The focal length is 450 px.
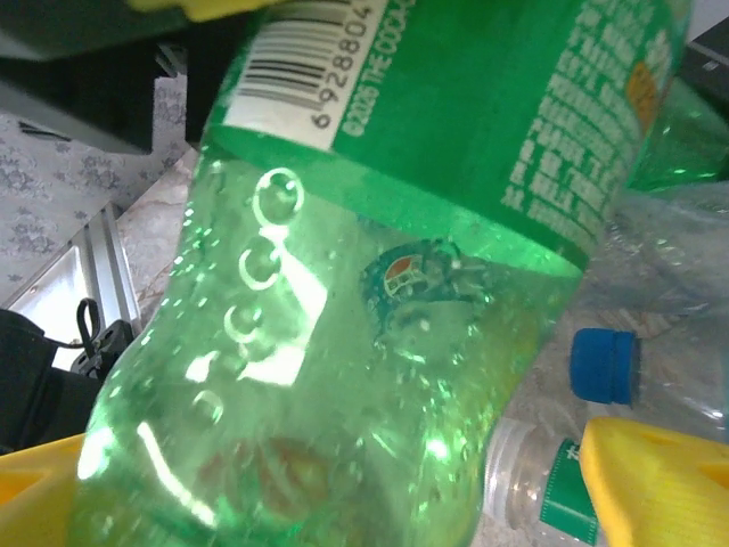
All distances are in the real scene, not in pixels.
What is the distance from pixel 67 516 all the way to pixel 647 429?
10.1 centimetres

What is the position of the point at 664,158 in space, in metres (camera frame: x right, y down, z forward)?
(0.133, -0.051, 0.196)

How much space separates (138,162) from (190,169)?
9.0 centimetres

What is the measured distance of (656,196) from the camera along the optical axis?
18.4 centimetres

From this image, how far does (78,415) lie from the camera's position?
302 mm

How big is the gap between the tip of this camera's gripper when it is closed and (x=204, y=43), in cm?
9.3

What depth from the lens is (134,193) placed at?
549 mm

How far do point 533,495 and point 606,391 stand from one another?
0.050 meters

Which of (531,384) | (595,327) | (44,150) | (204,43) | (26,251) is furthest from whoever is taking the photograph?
(26,251)

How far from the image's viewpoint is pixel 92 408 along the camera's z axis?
31.1 centimetres

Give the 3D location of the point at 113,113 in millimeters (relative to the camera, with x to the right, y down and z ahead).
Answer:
(-42, -27, 73)

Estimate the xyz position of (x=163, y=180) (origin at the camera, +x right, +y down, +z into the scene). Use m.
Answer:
(-0.232, -0.107, 0.506)

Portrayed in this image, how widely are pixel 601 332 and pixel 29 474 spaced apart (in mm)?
186

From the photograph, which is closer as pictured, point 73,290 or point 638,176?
point 638,176

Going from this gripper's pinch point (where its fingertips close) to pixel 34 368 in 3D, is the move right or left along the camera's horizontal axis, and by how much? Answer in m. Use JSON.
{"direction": "left", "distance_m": 0.206}

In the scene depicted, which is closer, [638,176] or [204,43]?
[204,43]

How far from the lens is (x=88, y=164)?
504 mm

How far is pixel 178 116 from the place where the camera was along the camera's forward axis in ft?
1.680

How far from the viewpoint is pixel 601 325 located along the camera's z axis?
0.197 m

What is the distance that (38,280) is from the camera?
1.776 feet

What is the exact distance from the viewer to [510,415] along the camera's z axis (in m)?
0.219

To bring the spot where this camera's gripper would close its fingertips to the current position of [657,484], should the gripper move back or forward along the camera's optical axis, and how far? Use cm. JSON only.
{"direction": "back", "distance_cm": 2.3}

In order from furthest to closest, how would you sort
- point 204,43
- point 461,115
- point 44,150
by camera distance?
point 44,150, point 204,43, point 461,115

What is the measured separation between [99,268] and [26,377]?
24.4cm

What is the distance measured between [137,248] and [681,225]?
18.41 inches

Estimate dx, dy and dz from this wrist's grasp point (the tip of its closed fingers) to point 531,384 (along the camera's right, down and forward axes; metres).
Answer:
(0.082, 0.020, 0.128)
